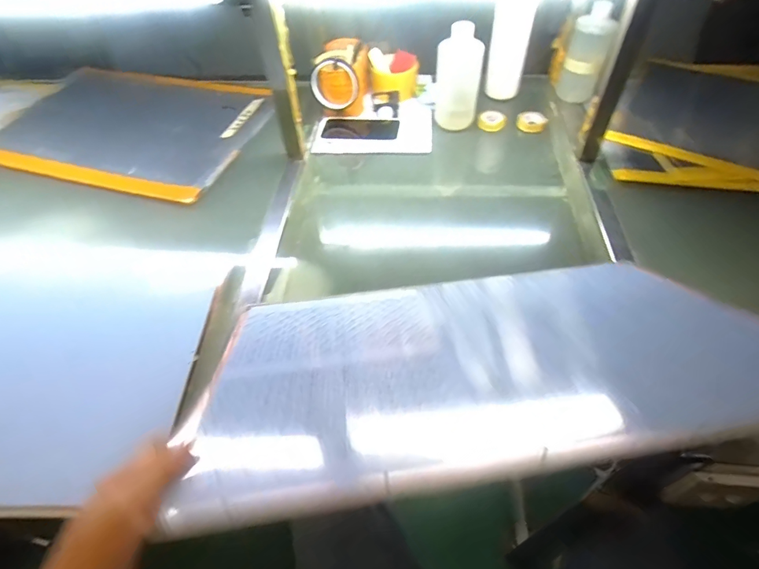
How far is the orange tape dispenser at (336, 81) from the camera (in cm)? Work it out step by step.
Edge pixels: (341, 37), (340, 115)
True size ≈ 14.8 cm
Apparent size = √((341 − 340)² + (115 − 37)²) = 78 px
Focal length ≈ 430 px
Depth = focal length × true size / apparent size = 430 × 14.8 / 78 = 81.6 cm
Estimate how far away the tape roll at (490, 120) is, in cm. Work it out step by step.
Edge pixels: (476, 121), (506, 121)
True size ≈ 5.6 cm
Apparent size = 506 − 476 = 30 px
Depth = focal length × true size / apparent size = 430 × 5.6 / 30 = 80.3 cm
